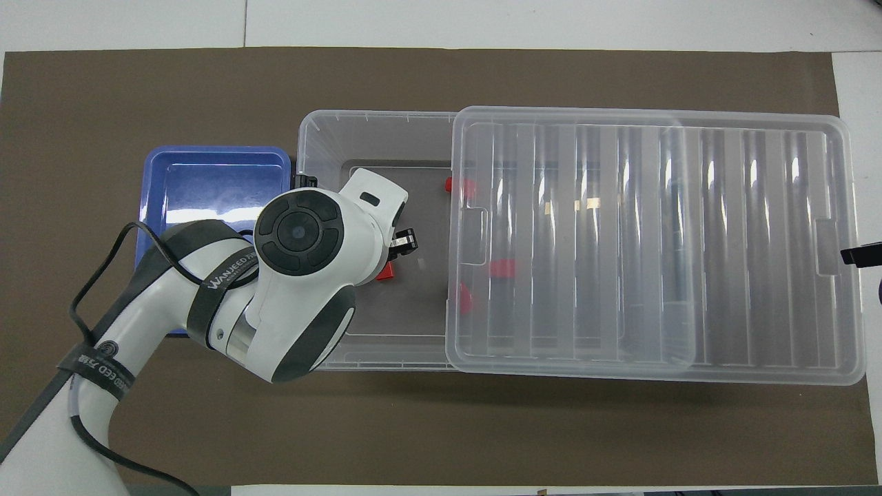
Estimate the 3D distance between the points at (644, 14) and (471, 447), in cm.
87.1
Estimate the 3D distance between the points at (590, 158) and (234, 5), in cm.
73.7
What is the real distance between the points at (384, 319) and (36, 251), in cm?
64.6
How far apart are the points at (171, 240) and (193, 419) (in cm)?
55.7
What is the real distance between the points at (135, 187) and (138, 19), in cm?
33.5
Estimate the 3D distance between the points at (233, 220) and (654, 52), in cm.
84.7
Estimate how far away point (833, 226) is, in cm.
67.9
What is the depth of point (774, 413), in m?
0.82
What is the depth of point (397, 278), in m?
0.85
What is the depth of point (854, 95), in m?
0.88
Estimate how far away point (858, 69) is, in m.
0.89
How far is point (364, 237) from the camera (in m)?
0.40
